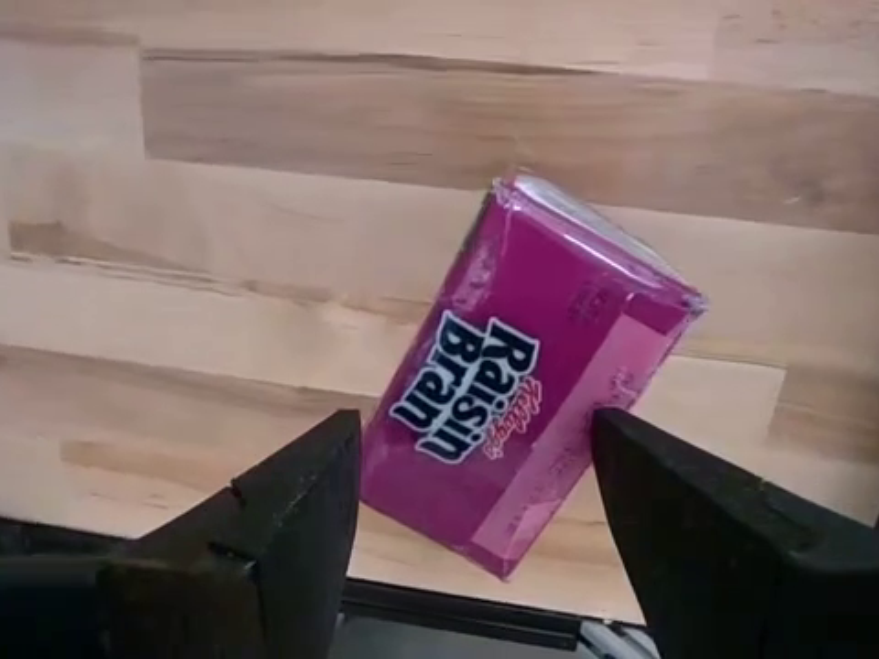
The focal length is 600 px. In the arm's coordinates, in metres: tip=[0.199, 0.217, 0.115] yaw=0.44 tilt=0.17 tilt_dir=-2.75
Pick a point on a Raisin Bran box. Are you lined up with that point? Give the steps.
Raisin Bran box: pixel (561, 313)
Spot straight below the gripper: (486, 425)
Offset right in the picture ≈ 0.012 m
Offset up in the picture ≈ 0.022 m
Picture right, in the arm's axes = (cos(yaw), sin(yaw)) = (cos(0.44), sin(0.44)) = (0.905, 0.426)
Picture up, in the arm's axes = (-sin(yaw), cos(yaw)) = (-0.426, 0.905)
Move = offset right × picture right + offset up × picture up = 0.012 × (0.905, 0.426) + 0.022 × (-0.426, 0.905) = (0.001, 0.025) m
New position = tip + move = (0.199, 0.217) + (0.001, 0.025) = (0.200, 0.242) m
Length of the move = √(0.001² + 0.025²) = 0.025 m
Lined up (within 0.02 m)? 0.025 ≥ 0.02, so no
